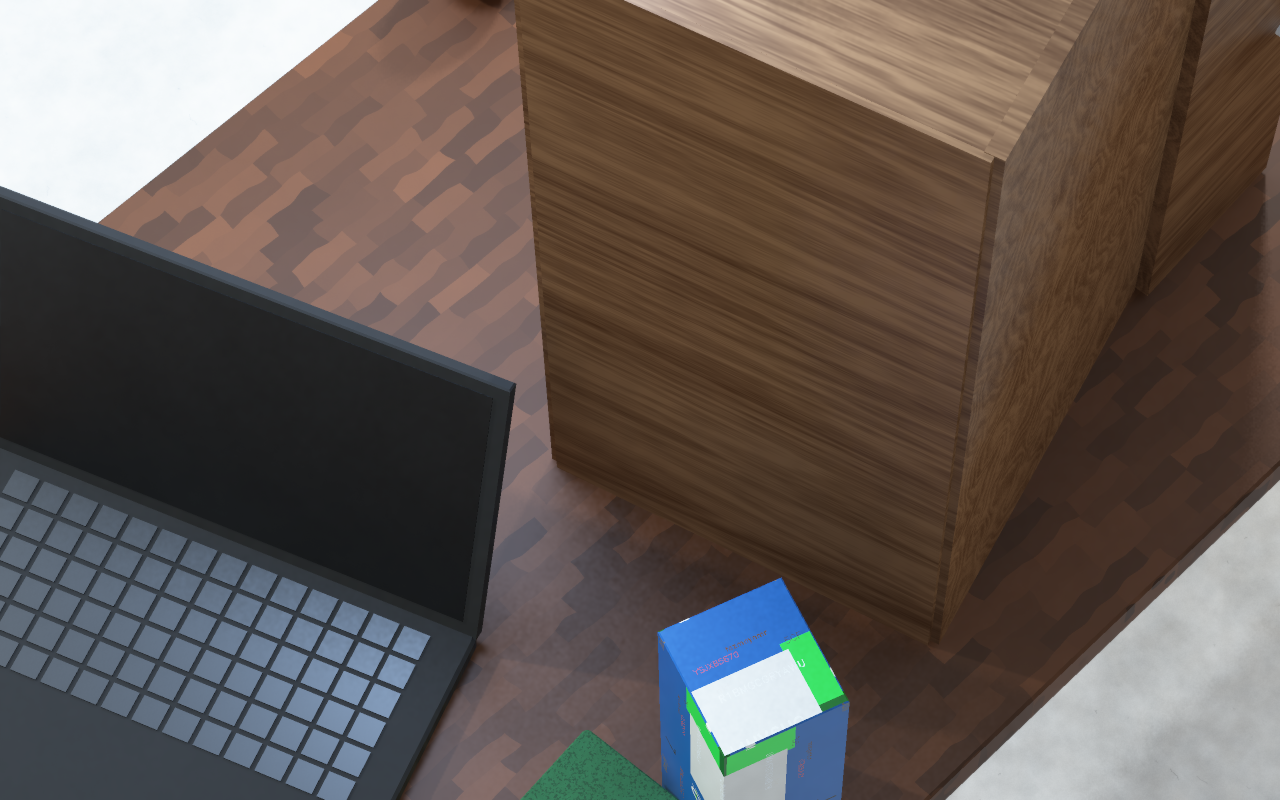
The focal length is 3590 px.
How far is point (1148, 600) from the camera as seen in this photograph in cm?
204.1

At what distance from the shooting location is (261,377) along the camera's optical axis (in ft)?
6.37

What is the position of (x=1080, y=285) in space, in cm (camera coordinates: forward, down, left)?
(191.3, -6.1, -23.4)

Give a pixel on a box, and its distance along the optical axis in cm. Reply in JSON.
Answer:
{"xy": [750, 704], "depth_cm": 177.1}

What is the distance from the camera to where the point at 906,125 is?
157.0 cm

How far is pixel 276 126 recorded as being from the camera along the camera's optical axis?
2179mm

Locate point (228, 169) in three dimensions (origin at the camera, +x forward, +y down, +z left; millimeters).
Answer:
(2165, -139, 248)

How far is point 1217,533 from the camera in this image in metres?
2.06

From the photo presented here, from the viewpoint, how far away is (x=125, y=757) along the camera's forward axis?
6.471ft

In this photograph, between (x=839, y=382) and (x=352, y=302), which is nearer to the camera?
(x=839, y=382)

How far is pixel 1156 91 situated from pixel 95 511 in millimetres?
645

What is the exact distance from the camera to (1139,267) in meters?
2.09

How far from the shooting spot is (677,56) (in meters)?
1.62

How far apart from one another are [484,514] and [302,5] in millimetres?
1316

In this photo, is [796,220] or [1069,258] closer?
[796,220]

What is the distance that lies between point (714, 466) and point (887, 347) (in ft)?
0.77

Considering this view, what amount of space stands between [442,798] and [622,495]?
208mm

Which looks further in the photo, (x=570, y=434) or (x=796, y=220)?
(x=570, y=434)
